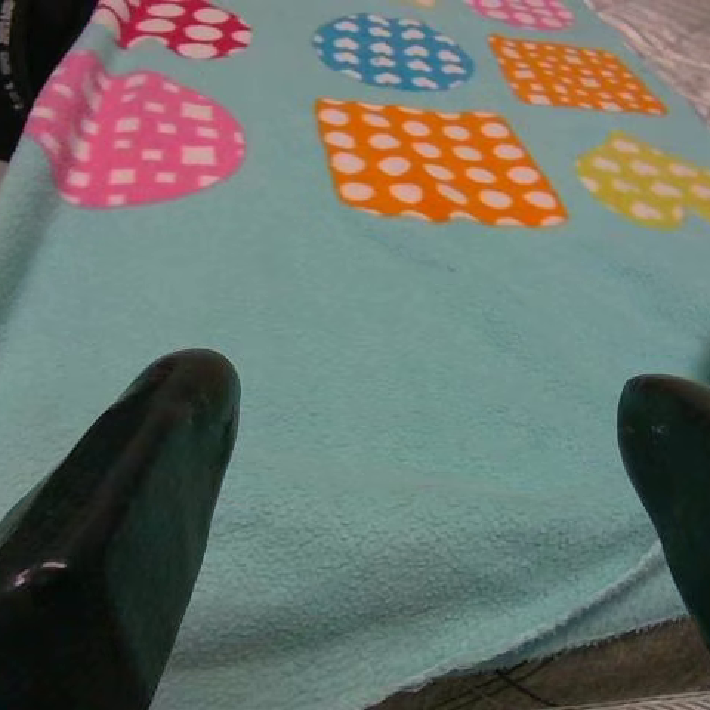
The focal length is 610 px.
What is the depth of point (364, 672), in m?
0.18
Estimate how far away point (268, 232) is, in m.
0.29
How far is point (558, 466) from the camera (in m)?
0.23
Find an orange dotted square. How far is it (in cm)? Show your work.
Pixel: (434, 166)
Opposite edges: (327, 155), (541, 174)
Size in the image = √((541 - 327)² + (174 - 155)²) = 215 px
Physical size ≈ 13.5 cm
Distance = focal length · physical size / size in the image = 610 · 13.5 / 215 = 38.3 cm
